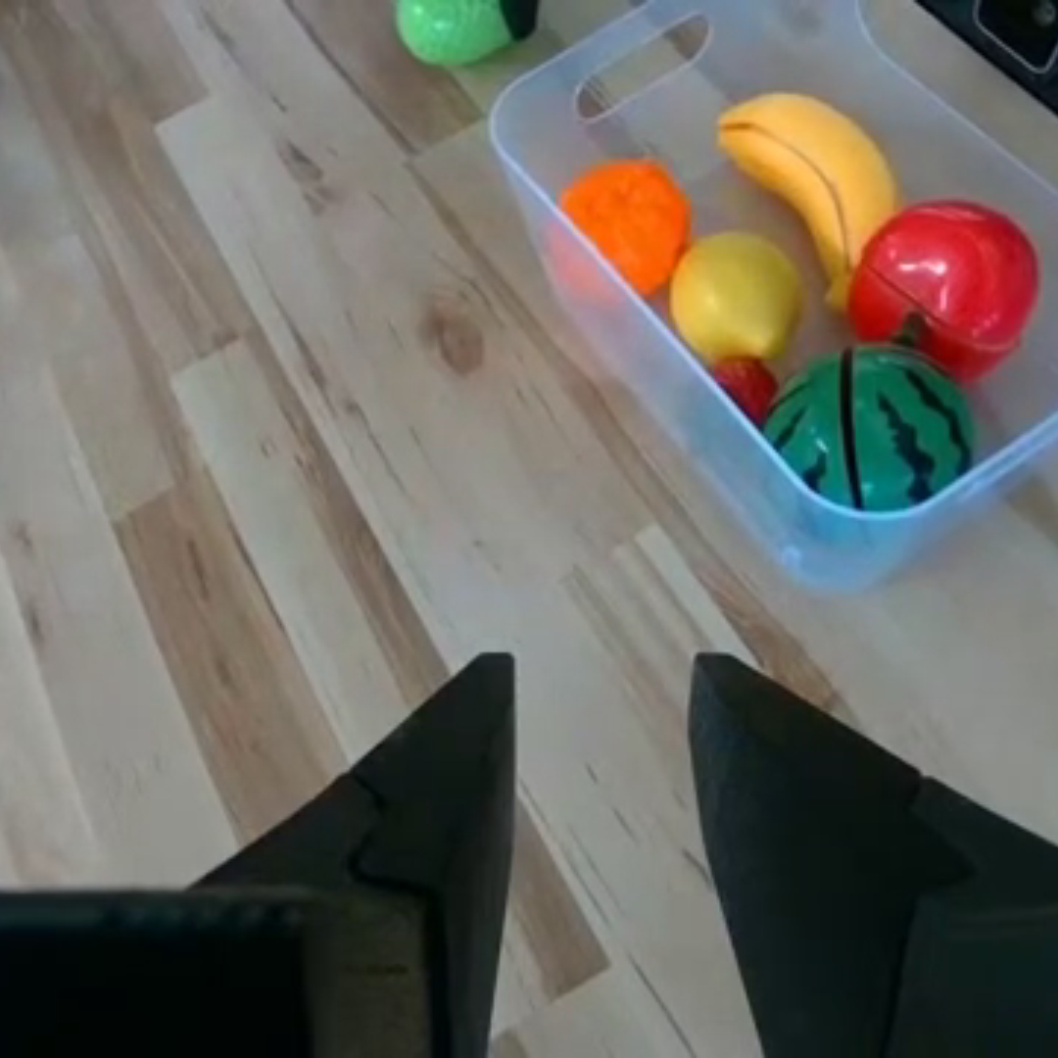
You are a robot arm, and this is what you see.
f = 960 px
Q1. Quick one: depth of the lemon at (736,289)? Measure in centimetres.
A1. 31.3 centimetres.

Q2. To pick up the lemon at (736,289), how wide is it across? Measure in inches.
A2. 1.8 inches.

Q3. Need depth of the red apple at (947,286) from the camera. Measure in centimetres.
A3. 29.7 centimetres.

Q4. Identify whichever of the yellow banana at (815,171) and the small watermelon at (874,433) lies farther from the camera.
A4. The yellow banana.

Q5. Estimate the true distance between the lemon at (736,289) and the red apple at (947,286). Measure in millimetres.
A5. 65 millimetres.

